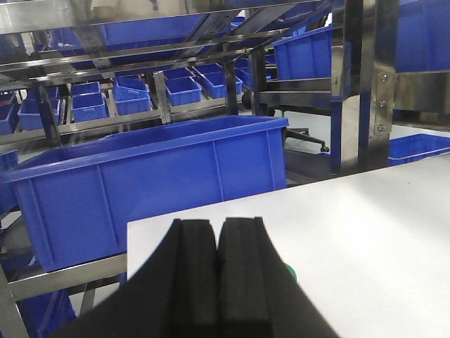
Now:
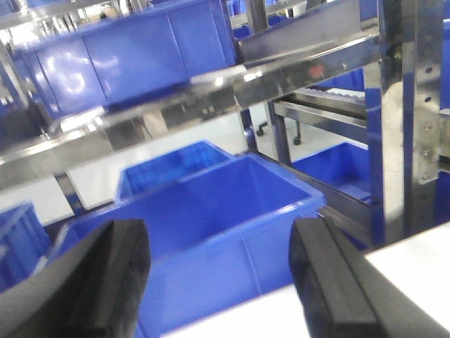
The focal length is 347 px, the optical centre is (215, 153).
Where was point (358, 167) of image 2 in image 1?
hidden
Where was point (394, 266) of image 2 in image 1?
[343, 187]
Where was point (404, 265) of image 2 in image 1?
[352, 186]
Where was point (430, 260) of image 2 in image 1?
[375, 184]
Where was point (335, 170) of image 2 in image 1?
hidden
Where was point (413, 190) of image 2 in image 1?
[368, 142]
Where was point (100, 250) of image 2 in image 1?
on the gripper
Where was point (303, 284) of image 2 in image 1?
on the gripper
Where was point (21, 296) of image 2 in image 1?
on the gripper
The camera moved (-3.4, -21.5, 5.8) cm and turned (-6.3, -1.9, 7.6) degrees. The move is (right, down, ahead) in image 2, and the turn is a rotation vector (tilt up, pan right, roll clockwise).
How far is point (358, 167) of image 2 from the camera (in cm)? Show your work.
In image 1: hidden, so can't triangulate
Estimated depth: about 168.1 cm
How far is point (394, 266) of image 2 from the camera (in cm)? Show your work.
In image 1: (343, 187)
Lens distortion: small
With the camera's turn undone = (343, 187) rotated by (6.3, 1.9, -7.6) degrees = (357, 131)
Parallax in y = 131 - 266 = -135 px
Pixels from centre = 131 - 153 = -22 px
Depth = (focal length * move down - pixels from centre * move ahead) / parallax = (347 * (-21.5) - (-22) * 5.8) / (-135) = (-7460.5 - (-127.6)) / (-135) = -7332.9 / (-135) = 54.3 cm
